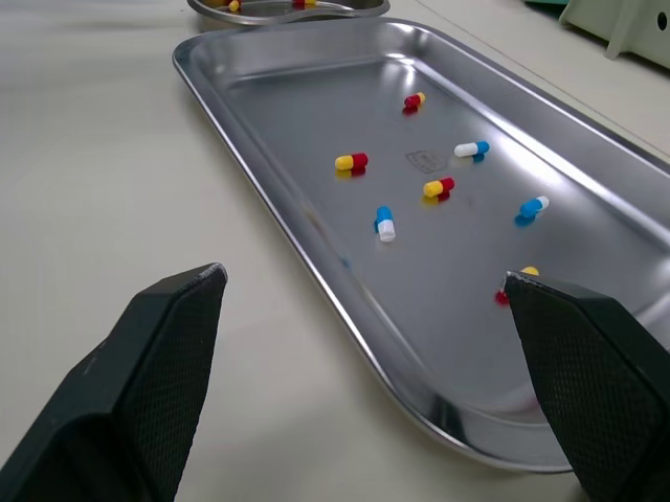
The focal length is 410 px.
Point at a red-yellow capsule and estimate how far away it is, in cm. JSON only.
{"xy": [345, 162], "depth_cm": 22.5}
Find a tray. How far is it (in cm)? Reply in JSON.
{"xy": [336, 65], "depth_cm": 32.3}
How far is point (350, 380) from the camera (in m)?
0.151
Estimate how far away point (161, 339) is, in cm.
6.5
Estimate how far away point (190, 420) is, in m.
0.076
